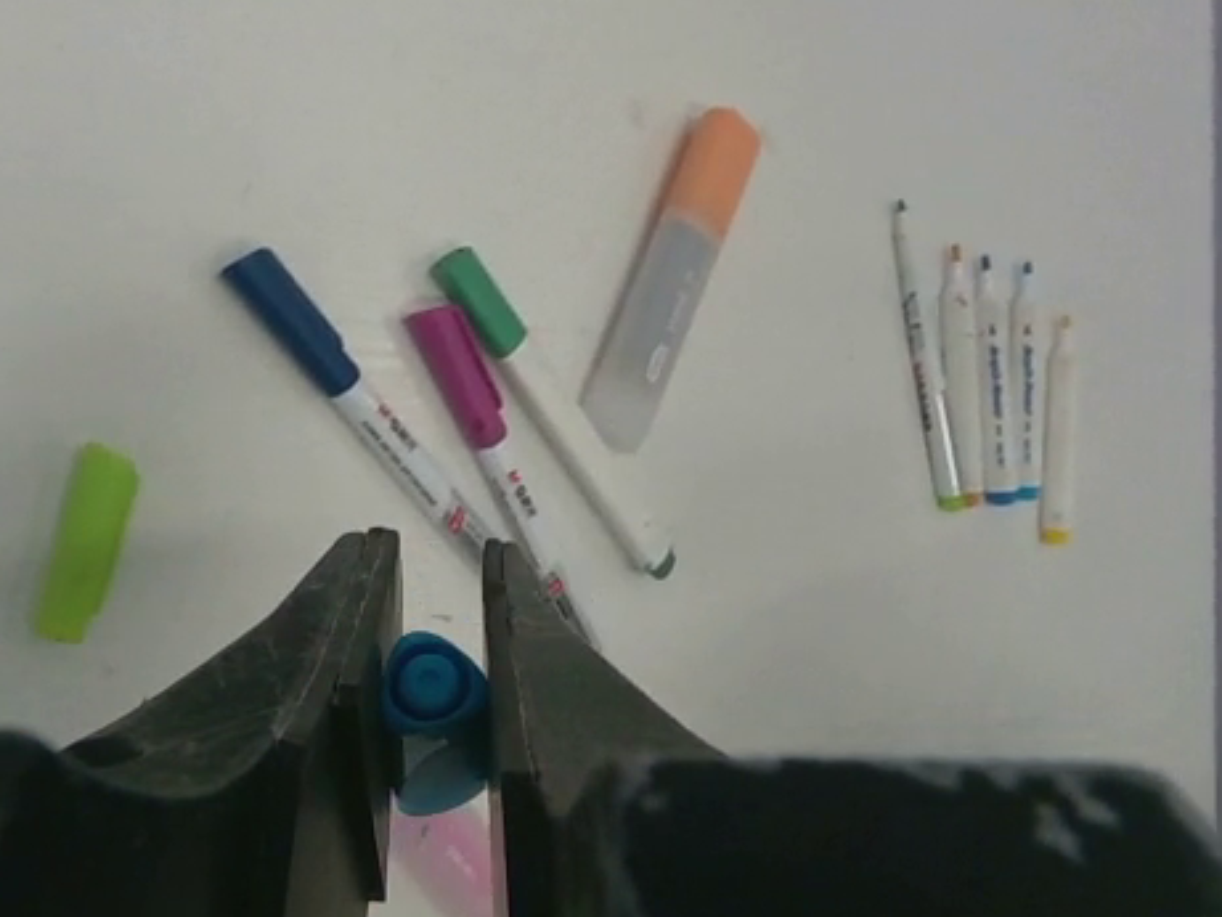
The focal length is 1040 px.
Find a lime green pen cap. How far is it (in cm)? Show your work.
Position in the image: (102, 491)
Opposite edges: (61, 639), (111, 452)
Size in pixels = sqrt((111 - 61)**2 + (639 - 452)**2) = 194 px
True size ~ 4.0 cm
Depth = focal length * true size / size in pixels = 1040 * 4.0 / 194 = 21.4 cm
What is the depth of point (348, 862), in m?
0.09
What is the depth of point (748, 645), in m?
0.36
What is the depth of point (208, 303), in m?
0.24
